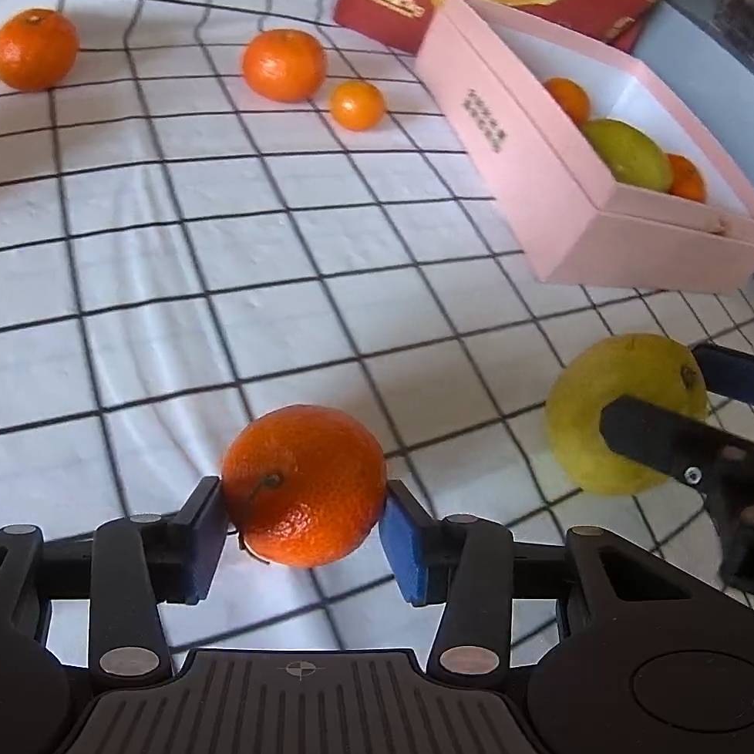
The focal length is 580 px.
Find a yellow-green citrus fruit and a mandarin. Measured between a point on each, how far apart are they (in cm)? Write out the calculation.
Yellow-green citrus fruit: pixel (585, 420), depth ~ 17.2 cm
Mandarin: pixel (305, 486), depth ~ 12.8 cm
Difference across the image ~ 9.3 cm
Depth difference = 17.2 - 12.8 = 4.4 cm
Distance = sqrt(difference across the image**2 + depth difference**2) = sqrt(9.3**2 + 4.4**2) = 10.3 cm
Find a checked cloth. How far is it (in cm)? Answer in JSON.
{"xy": [112, 278], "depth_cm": 20.7}
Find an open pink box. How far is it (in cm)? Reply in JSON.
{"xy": [498, 139], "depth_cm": 28.6}
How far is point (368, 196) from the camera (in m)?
0.27
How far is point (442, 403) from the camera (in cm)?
21.2
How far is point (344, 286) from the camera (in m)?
0.23
